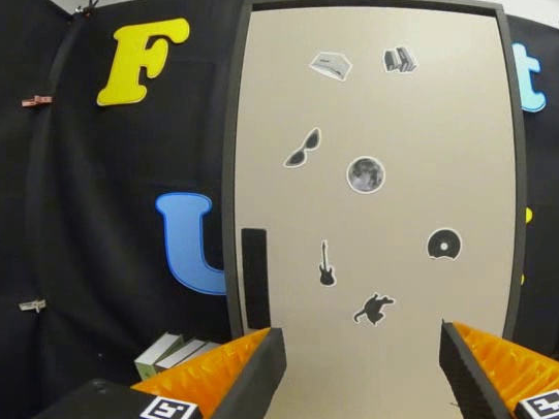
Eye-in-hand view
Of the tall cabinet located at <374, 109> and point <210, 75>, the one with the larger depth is point <210, 75>.
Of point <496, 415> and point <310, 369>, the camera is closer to point <496, 415>.
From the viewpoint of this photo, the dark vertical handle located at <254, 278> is 41.2 cm away.
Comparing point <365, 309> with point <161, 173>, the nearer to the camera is point <365, 309>.
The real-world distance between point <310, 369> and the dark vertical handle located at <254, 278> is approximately 16.5 cm.
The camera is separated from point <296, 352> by 41.3 cm.
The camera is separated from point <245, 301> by 41.6 cm.
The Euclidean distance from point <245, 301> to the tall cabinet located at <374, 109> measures 31.4 cm.
